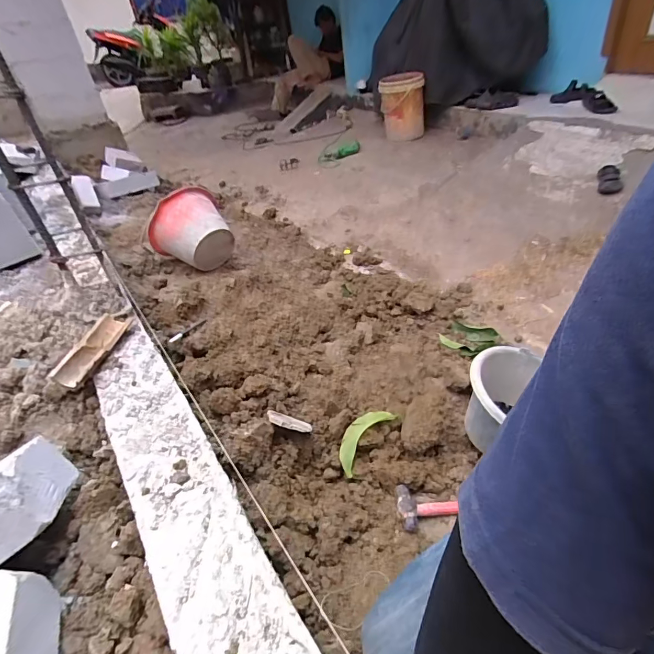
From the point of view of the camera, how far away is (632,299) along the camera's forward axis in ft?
0.458

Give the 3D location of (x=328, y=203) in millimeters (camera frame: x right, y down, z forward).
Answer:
(21, -604, 2116)

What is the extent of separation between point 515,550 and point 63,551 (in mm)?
727

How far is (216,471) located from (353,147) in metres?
2.324

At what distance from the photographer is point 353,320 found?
1273 mm

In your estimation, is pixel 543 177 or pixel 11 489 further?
pixel 543 177

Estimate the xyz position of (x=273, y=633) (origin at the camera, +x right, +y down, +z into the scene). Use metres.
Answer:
(-0.057, 0.333, 0.441)

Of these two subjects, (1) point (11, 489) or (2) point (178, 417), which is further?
(2) point (178, 417)

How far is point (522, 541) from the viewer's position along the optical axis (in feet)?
0.562

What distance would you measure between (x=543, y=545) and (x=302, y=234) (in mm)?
1859

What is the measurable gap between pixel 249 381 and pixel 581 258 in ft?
3.945

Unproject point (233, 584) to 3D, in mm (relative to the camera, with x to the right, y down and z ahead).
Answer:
(-109, 306, 491)

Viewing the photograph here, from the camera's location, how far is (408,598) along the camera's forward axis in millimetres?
462

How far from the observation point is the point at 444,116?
7.826ft

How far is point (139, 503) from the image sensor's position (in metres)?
0.602

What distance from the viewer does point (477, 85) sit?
2240mm

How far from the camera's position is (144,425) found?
2.343ft

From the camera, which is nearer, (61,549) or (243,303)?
(61,549)

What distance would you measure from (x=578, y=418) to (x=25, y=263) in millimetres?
1515

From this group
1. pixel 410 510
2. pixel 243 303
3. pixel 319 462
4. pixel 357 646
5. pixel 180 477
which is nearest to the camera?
pixel 357 646

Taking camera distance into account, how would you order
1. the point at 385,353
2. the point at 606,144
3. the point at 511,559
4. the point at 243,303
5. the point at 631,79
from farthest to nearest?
the point at 631,79
the point at 606,144
the point at 243,303
the point at 385,353
the point at 511,559

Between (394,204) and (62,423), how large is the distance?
1660mm

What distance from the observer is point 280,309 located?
132.2 cm
